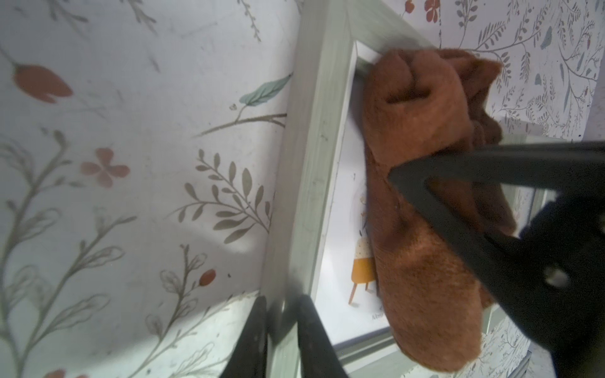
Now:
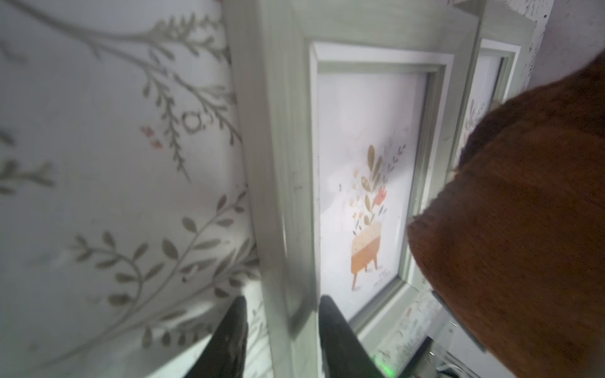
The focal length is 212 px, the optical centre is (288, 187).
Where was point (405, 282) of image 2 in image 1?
[484, 322]
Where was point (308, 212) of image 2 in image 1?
moved
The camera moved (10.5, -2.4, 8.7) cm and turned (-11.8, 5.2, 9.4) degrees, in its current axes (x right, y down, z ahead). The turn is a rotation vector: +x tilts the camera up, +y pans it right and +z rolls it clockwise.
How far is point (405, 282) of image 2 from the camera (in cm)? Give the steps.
Same point in image 1: (484, 322)
Lens distortion: small, but non-square pixels can throw off triangulation
Depth ≈ 17.7 cm
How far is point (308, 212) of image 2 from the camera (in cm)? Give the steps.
Same point in image 1: it moved, so can't triangulate
Depth ≈ 8.1 cm
